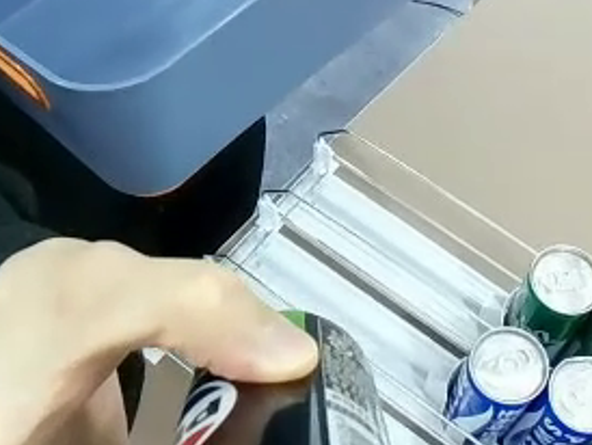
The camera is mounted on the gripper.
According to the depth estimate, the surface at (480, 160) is 70.7 cm from the camera.
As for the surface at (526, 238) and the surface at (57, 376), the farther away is the surface at (526, 238).
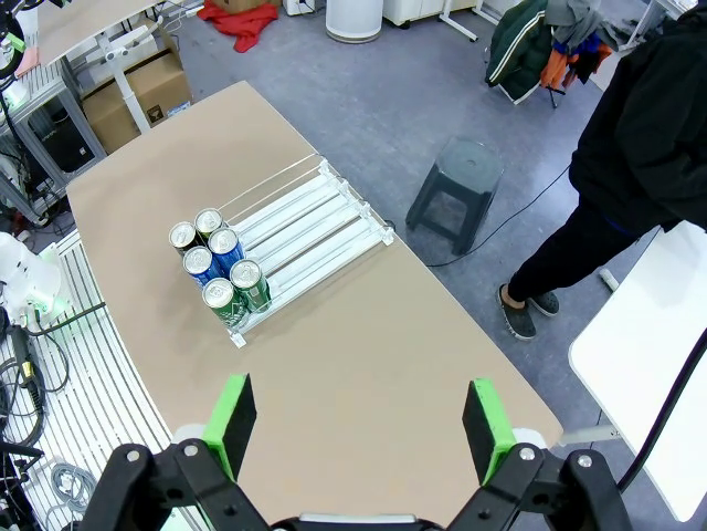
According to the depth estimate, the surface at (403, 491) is 61.9 cm from the camera.
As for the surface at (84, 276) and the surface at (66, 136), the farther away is the surface at (66, 136).
